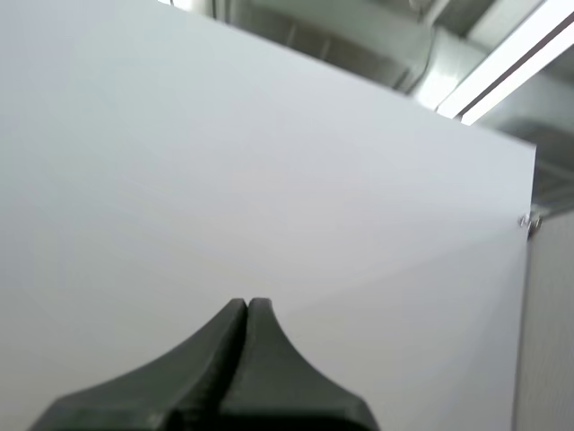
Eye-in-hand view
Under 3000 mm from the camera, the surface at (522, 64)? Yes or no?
Yes
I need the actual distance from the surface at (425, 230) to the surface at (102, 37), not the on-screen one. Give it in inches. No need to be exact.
~24 in
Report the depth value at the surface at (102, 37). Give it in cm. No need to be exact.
~56 cm
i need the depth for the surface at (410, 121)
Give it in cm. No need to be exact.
~62 cm
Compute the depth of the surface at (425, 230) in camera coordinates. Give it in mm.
~568 mm
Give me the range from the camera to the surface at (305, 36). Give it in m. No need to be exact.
~2.07 m
